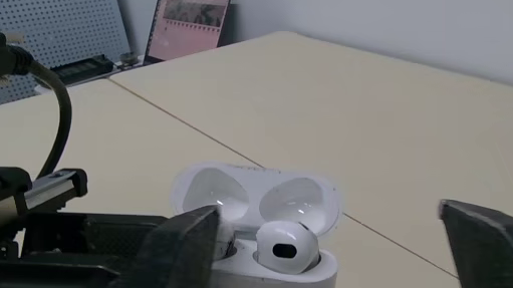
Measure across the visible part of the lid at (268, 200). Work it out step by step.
True size ≈ 4.8 cm
Edges: (172, 190), (341, 209)
Size in pixels = √((341 − 172)² + (209 − 190)²) = 170 px
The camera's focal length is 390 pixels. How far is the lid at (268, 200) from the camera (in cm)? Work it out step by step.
Distance from the camera = focal length × true size / size in pixels = 390 × 4.8 / 170 = 11.0 cm
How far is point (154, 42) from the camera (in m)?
1.209
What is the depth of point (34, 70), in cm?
15.9
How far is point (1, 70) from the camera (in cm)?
14.5
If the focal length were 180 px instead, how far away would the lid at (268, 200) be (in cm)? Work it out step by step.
Distance from the camera = focal length × true size / size in pixels = 180 × 4.8 / 170 = 5.1 cm
